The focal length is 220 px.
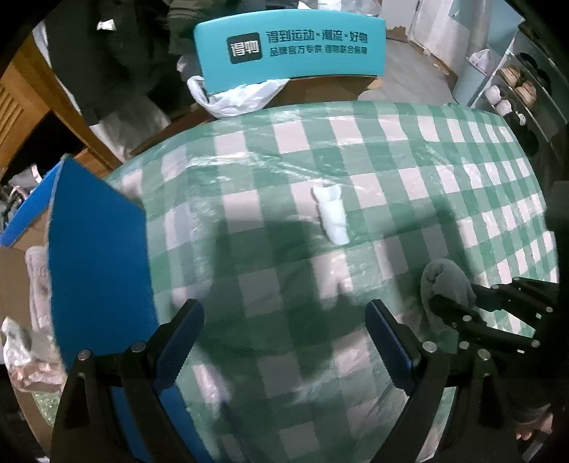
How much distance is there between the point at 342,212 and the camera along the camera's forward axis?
0.173 meters

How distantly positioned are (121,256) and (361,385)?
21.8 centimetres

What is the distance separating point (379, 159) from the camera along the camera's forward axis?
0.198 m

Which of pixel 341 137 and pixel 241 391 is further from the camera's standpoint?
pixel 341 137

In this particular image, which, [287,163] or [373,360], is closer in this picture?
[373,360]

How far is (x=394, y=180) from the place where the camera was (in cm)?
19.5

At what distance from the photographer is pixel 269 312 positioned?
15.8 cm

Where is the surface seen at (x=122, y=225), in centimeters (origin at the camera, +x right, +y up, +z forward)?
(-13.0, 1.2, 14.2)

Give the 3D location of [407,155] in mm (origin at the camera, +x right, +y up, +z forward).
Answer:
(137, 93, 200)

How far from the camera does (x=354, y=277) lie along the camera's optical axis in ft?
0.565

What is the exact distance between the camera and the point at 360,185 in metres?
0.192

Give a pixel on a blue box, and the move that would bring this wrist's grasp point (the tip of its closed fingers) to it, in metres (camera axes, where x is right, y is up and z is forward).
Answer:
(96, 256), offset (-0.121, 0.024, -0.028)

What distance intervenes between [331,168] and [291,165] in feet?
0.125

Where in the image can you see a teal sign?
[288,46]

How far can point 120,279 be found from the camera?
12.3 centimetres

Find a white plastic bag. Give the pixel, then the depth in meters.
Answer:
(234, 96), 0.295 meters

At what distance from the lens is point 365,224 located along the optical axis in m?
0.184

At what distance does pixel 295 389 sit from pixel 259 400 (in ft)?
0.099

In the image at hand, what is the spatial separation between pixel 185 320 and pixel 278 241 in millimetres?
101

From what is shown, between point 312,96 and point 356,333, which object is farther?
point 312,96
